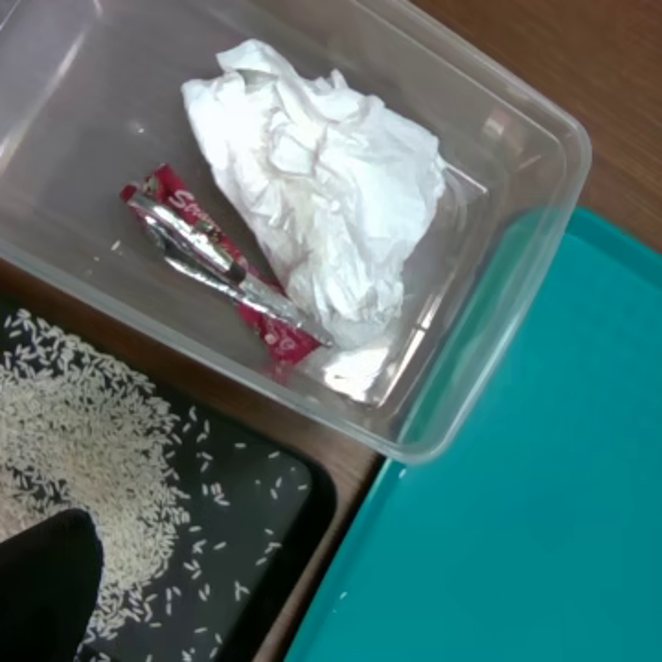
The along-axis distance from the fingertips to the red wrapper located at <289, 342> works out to 23.3 cm.
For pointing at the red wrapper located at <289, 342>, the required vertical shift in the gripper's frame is down.
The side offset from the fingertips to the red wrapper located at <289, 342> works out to 5.7 cm to the left.
